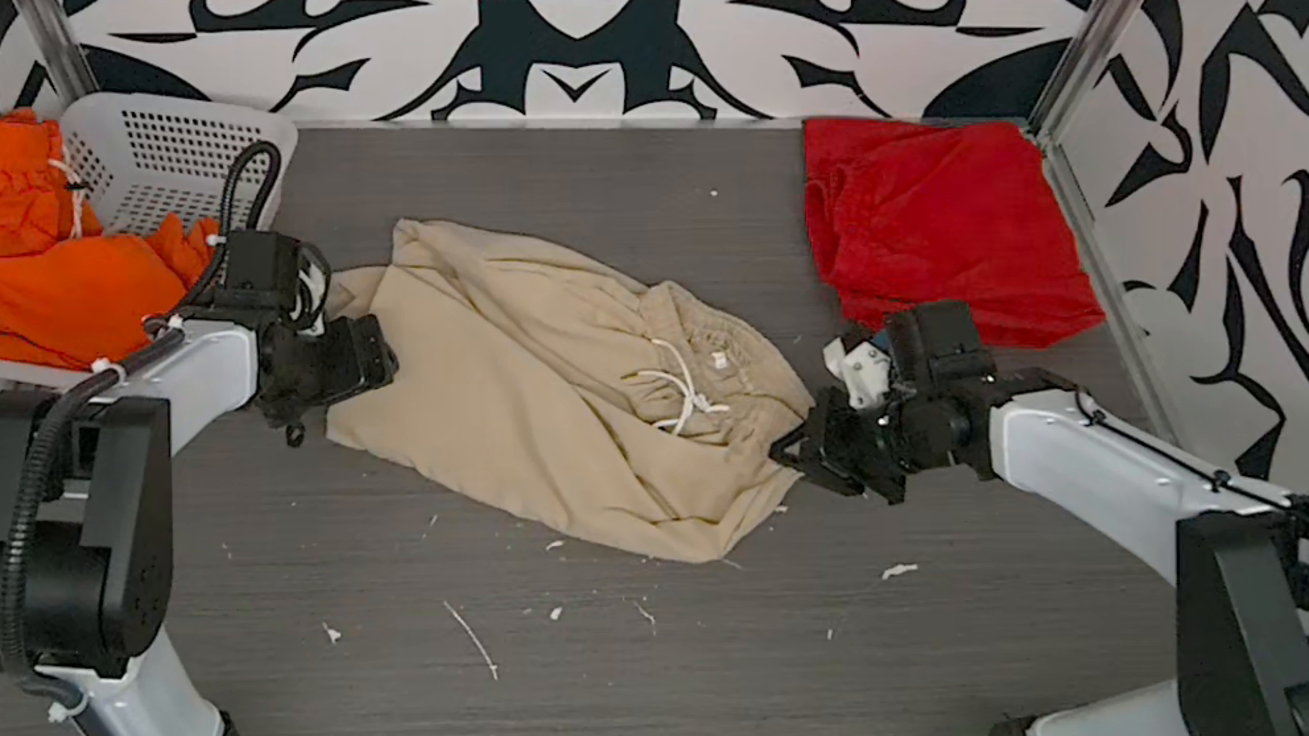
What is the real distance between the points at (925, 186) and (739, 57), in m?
0.268
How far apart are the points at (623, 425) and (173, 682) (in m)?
0.451
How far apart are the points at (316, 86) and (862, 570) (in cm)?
81.6
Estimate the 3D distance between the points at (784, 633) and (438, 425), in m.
0.361
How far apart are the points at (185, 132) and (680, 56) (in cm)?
58.7
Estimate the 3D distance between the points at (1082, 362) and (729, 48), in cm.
51.8
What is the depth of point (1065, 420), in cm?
61.8
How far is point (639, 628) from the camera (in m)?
0.861
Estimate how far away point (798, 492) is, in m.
0.872
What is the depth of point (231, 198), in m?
0.808
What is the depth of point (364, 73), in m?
1.231
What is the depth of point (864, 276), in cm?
105.7
